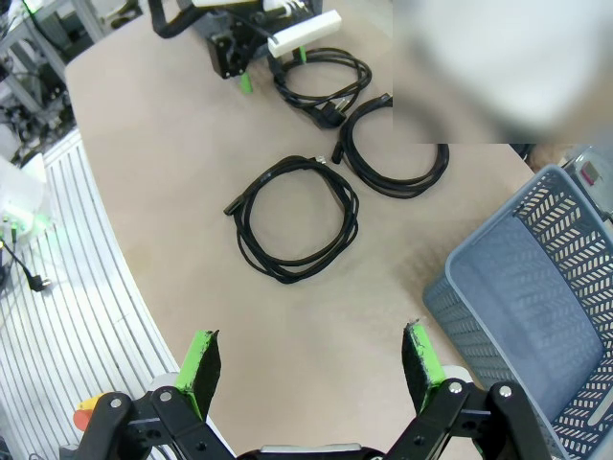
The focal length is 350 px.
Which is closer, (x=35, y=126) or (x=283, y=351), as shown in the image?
(x=283, y=351)

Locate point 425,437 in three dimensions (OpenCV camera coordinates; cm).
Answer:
(3.0, 5.1, 7.4)

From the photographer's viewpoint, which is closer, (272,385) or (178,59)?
(272,385)

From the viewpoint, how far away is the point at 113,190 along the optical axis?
496 millimetres

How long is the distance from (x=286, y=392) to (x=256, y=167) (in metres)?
0.31

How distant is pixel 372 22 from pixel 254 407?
27.74 inches

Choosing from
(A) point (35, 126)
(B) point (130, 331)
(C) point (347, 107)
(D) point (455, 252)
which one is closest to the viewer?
(D) point (455, 252)

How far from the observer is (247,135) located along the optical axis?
1.686 ft

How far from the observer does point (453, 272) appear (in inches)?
16.81

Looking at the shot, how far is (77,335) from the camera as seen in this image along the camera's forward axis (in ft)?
1.83

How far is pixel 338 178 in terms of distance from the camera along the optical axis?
46.0cm

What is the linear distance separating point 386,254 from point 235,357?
0.23 m

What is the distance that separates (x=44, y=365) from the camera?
53.4 centimetres

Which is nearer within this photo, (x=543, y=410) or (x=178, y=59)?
(x=543, y=410)

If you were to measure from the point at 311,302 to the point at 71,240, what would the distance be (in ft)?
1.82

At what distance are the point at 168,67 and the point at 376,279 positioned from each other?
1.797ft

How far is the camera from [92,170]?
1.688ft

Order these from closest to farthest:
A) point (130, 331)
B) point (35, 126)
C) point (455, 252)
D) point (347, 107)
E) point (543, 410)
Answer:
point (455, 252) < point (543, 410) < point (347, 107) < point (130, 331) < point (35, 126)

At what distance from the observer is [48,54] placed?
1137mm

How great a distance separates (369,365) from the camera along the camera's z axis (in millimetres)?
396

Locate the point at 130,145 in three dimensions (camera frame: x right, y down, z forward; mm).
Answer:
(-300, -156, 524)

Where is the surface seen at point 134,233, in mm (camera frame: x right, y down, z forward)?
(-254, -5, 469)

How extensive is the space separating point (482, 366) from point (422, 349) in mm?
293
